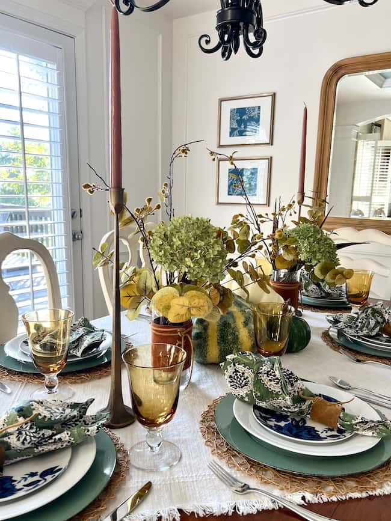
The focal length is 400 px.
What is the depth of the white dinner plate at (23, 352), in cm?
94.3
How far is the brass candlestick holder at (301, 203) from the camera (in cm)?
130.6
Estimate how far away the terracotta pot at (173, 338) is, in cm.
80.5
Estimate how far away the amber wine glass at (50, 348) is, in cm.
75.3
